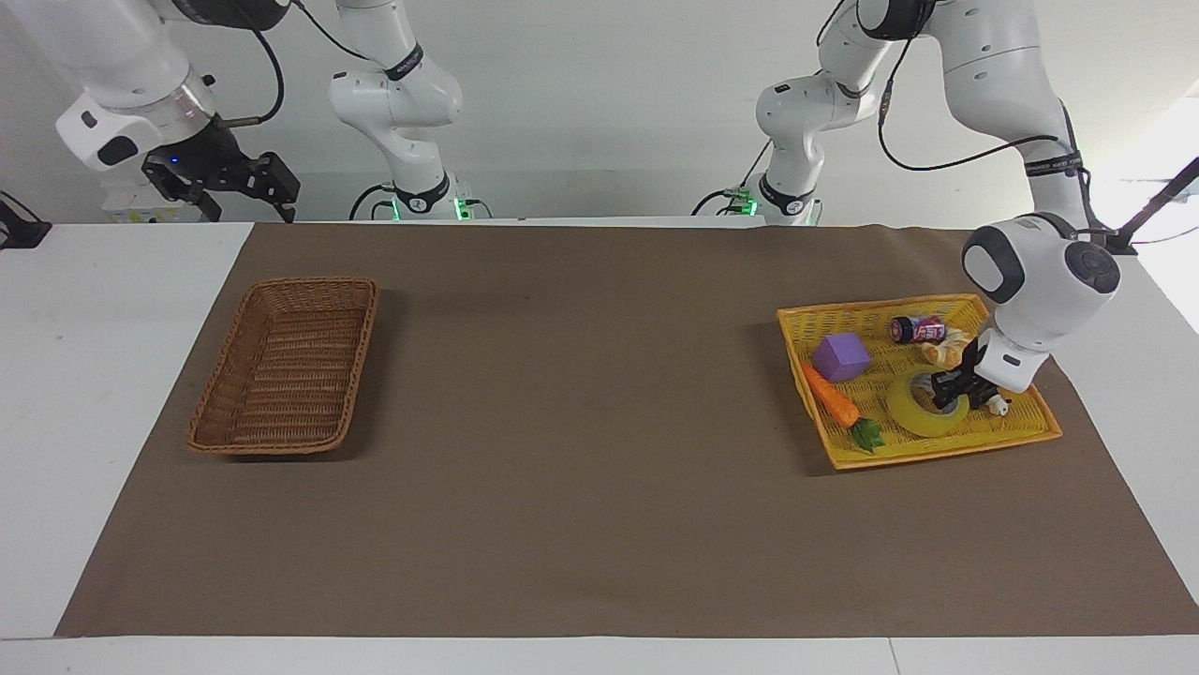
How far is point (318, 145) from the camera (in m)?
1.764
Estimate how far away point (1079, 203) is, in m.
0.776
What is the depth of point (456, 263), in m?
1.178
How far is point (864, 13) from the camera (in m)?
0.825
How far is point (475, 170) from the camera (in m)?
1.863
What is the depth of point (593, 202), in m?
1.997
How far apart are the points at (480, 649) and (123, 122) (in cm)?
71.5
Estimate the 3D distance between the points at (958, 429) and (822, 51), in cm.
69.3
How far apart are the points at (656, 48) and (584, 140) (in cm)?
34.7
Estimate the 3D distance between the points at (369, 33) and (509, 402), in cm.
66.9
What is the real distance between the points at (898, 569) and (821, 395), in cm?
28.0
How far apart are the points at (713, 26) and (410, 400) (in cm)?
123.8
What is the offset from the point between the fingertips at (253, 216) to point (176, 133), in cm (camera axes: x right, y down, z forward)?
3.1, -4.2, -17.4
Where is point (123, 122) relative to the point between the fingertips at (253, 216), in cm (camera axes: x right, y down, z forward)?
0.7, -4.1, -20.7
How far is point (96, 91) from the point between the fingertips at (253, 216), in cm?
23.5
